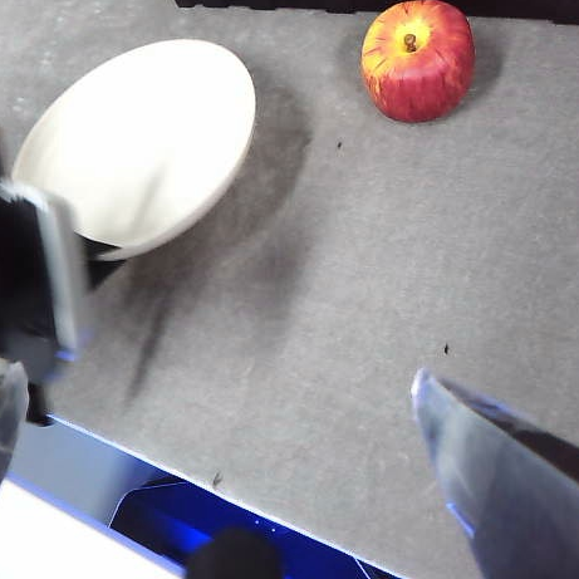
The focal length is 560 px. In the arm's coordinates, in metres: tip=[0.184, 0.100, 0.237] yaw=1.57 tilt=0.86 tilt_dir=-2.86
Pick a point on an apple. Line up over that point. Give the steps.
Apple: pixel (416, 60)
Going straight down, the gripper lands at: (340, 480)
Error right in the picture ≈ 0.073 m
Error up in the picture ≈ 0.232 m
Picture right, in the arm's axes = (cos(yaw), sin(yaw)) = (cos(1.57), sin(1.57)) = (0.001, 1.000)
Picture up, in the arm's axes = (-sin(yaw), cos(yaw)) = (-1.000, 0.001)
Move = error right × picture right + error up × picture up = 0.073 × (0.001, 1.000) + 0.232 × (-1.000, 0.001) = (-0.232, 0.073) m
Goal = tip + move = (0.184, 0.100) + (-0.232, 0.073) = (-0.048, 0.173) m
Length of the move = √((-0.232)² + 0.073²) = 0.243 m
Already lined up (within 0.02 m)? 0.243 ≥ 0.02, so no
